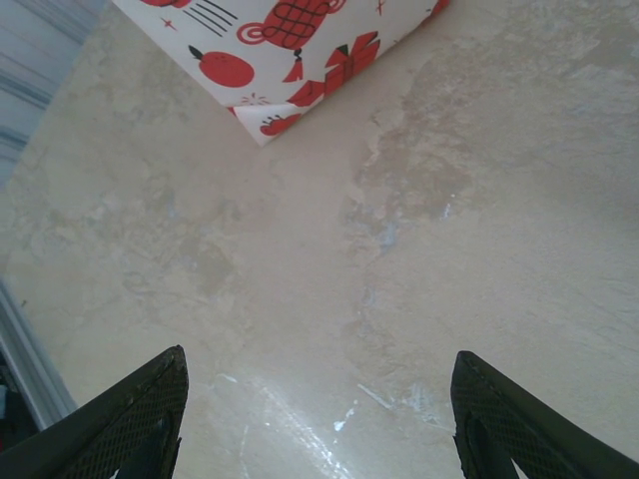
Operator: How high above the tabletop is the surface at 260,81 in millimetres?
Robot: 83 mm
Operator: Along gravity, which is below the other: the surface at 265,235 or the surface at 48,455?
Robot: the surface at 265,235
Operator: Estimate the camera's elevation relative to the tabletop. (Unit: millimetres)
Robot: 262 mm
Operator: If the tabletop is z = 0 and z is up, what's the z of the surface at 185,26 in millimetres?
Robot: 140 mm
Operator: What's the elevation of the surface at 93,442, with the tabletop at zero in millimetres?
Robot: 220 mm
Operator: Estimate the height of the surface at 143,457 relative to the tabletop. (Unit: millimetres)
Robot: 199 mm
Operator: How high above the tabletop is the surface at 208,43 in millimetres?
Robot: 125 mm
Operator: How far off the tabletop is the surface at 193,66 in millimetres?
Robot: 110 mm
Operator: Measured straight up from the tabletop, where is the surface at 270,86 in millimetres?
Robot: 74 mm
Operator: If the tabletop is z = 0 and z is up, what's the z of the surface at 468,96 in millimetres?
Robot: 0 mm
